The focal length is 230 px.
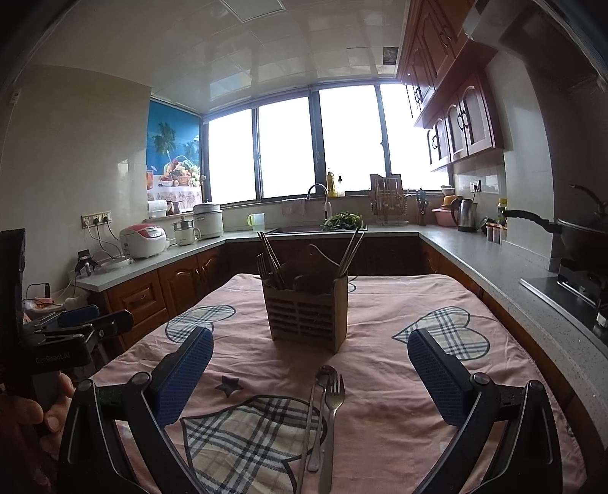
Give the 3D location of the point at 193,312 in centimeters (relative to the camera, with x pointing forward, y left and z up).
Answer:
(58.6, 31.9, -14.3)

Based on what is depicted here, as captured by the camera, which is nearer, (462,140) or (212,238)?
(462,140)

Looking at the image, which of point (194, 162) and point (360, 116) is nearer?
point (360, 116)

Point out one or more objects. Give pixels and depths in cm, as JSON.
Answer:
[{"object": "fork", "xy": [333, 422], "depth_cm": 24.7}, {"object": "wooden holder", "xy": [306, 315], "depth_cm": 41.1}, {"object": "table", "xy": [384, 304], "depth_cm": 57.1}]

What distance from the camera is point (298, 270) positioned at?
1.524 feet

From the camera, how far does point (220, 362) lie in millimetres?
376

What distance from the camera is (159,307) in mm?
1110

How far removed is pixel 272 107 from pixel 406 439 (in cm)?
276.2

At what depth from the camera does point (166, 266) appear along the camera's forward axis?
3.865ft

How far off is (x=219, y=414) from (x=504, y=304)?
60.6cm

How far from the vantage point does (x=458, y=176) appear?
1.751m

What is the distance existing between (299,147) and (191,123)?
131.5 cm

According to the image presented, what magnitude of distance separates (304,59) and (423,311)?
2066 mm

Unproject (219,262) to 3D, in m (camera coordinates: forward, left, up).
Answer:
(1.691, 0.682, -0.010)

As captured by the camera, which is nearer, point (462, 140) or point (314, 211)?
point (462, 140)

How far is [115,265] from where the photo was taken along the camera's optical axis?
100.7cm

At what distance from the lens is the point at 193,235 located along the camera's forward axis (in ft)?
5.501

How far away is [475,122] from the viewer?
81.5 cm
